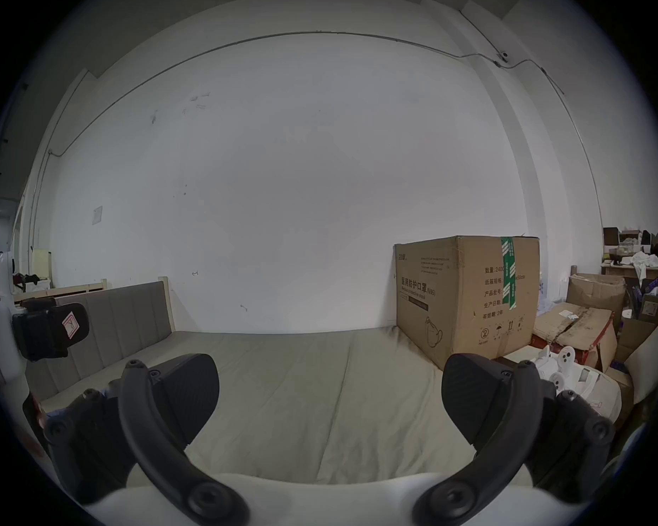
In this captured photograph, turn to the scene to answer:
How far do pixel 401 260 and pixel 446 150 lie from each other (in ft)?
3.090

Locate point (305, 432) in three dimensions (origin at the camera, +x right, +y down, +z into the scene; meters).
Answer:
(-0.059, 0.429, 0.388)

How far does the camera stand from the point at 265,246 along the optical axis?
3.702ft

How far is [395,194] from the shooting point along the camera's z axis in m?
1.158

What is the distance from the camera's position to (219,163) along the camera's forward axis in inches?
43.09

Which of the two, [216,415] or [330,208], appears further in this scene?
[330,208]

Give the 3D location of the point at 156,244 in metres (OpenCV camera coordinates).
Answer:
(-1.227, -0.129, 1.083)

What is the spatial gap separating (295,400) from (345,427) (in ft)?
0.633

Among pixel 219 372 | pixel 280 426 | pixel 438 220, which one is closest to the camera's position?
pixel 280 426

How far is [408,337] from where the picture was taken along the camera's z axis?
95.3 centimetres

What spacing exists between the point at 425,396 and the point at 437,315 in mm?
318

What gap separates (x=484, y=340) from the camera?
1.853 ft

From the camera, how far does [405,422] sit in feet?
1.284

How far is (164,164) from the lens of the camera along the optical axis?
3.492 ft

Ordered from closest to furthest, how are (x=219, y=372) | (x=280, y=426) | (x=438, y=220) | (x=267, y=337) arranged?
(x=280, y=426), (x=219, y=372), (x=267, y=337), (x=438, y=220)

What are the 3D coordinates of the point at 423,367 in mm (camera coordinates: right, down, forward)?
(362, 401, 646)

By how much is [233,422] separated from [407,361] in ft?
2.187

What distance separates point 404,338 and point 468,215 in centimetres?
97.5

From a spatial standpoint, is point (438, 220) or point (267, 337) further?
point (438, 220)

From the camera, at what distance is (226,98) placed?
107.7 cm

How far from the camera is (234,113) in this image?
3.564ft

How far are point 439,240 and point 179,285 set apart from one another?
149.7 centimetres
